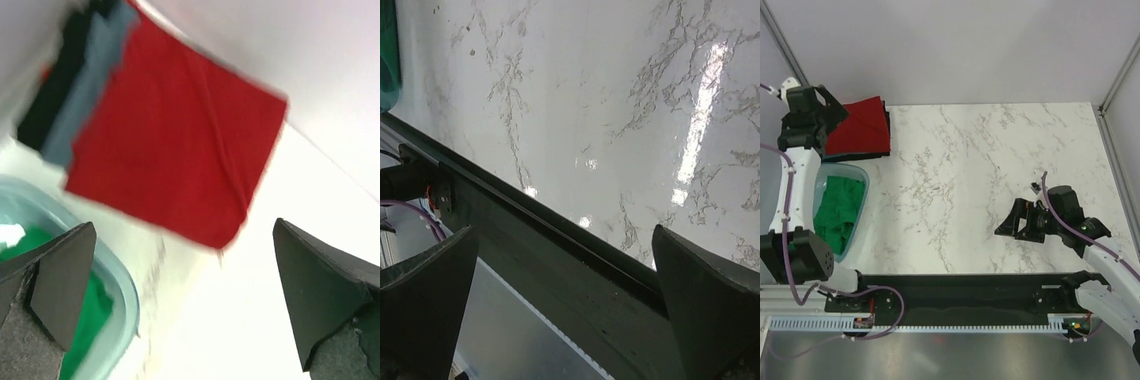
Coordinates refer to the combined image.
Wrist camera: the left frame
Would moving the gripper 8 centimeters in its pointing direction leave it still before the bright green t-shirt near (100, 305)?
no
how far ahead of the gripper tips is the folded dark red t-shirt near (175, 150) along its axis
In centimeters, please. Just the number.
18.8
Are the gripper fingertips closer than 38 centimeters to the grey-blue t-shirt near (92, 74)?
yes
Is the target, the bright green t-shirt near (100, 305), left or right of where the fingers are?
left
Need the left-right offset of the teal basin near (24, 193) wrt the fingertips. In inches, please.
6.9 left
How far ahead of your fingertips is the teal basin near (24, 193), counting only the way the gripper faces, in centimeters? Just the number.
13.3
